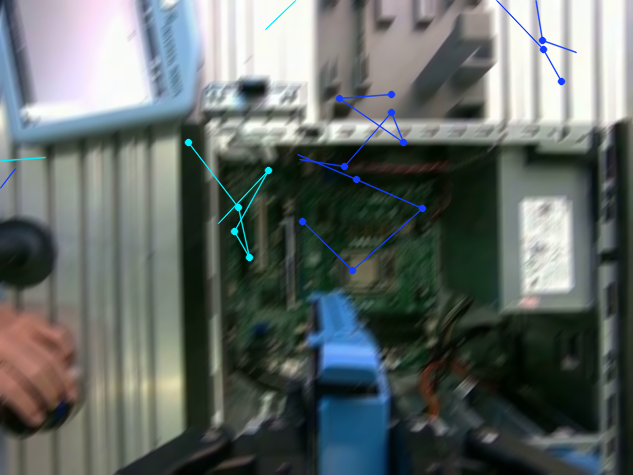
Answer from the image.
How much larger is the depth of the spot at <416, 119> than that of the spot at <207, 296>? 6.8in
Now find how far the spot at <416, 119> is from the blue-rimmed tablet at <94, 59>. 14.8in
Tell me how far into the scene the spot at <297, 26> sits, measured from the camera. 18.5in
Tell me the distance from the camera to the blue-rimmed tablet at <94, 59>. 17.1in
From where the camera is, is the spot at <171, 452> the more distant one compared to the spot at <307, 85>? no
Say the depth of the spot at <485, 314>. 18.6in
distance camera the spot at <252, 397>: 17.1in
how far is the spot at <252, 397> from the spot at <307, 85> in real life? 14.5in
